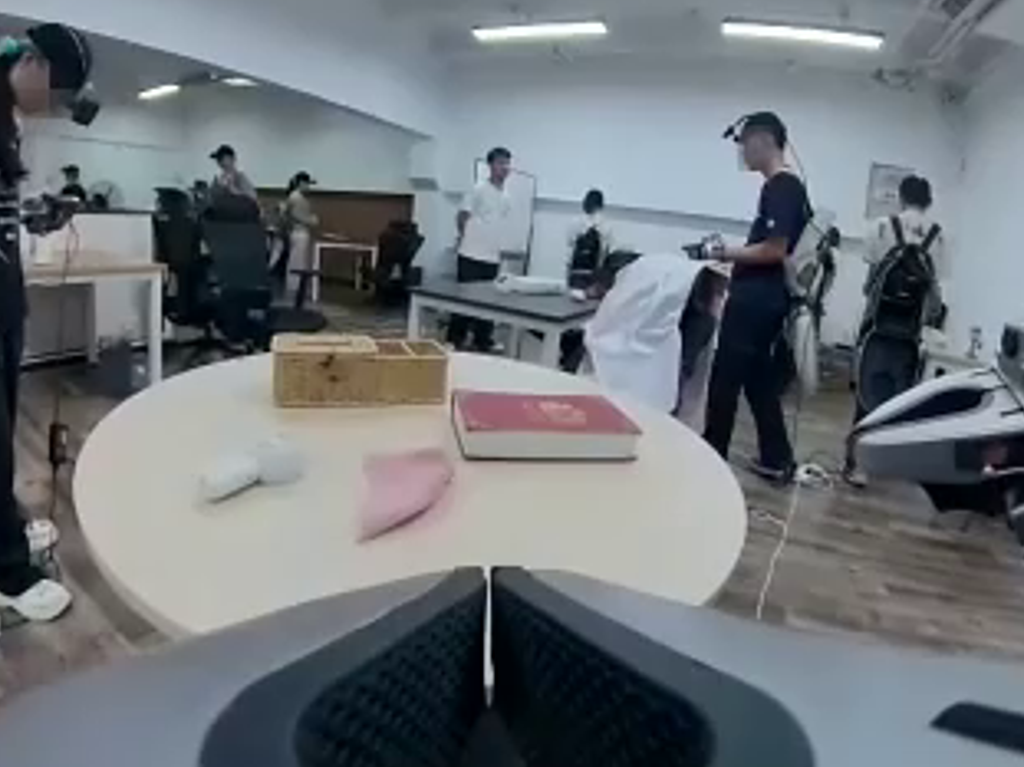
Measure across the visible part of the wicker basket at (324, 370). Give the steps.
Real size ~ 30.2 cm
Opposite edges: (274, 371), (446, 371)
Apparent size = 446 - 274 = 172 px
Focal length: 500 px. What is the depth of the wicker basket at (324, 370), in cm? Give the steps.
Distance from the camera = focal length * real size / apparent size = 500 * 30.2 / 172 = 87.8 cm
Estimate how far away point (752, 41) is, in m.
3.972
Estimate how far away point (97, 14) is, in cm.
247.5
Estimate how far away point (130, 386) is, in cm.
261.3
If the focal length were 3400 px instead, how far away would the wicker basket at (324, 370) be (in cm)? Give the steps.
Distance from the camera = focal length * real size / apparent size = 3400 * 30.2 / 172 = 597.0 cm
